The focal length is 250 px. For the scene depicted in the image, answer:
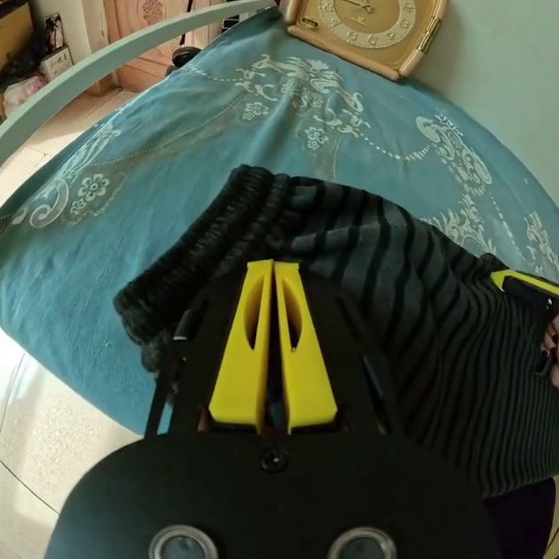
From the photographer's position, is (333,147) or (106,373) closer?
(106,373)

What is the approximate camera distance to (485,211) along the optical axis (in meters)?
0.587

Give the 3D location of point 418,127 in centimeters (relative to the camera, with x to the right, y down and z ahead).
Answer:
(46.3, -49.8, 65.3)

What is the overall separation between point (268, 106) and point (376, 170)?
0.295 metres

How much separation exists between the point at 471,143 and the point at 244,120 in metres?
0.915

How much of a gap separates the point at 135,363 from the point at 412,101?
1.139 m

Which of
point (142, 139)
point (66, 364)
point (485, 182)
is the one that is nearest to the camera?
point (66, 364)

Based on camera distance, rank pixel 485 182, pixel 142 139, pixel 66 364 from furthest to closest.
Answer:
pixel 485 182, pixel 142 139, pixel 66 364

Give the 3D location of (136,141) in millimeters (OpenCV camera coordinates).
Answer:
(-275, -266, 384)

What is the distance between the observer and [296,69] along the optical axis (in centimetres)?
60.9

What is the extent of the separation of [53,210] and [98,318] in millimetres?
215

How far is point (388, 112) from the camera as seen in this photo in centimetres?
63.7

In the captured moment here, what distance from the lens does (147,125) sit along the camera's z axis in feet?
1.327

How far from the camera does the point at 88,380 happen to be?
0.251m

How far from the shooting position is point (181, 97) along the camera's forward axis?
17.91 inches

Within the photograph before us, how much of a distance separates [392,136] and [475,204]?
12.69 inches

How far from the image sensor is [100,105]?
4.895ft

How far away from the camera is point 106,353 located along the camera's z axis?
265 mm

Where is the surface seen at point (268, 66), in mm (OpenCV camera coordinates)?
(-30, -641, 583)

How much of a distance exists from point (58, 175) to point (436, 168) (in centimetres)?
90.7

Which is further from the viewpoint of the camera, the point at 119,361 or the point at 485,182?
the point at 485,182

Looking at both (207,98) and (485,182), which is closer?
(207,98)

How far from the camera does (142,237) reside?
0.330m
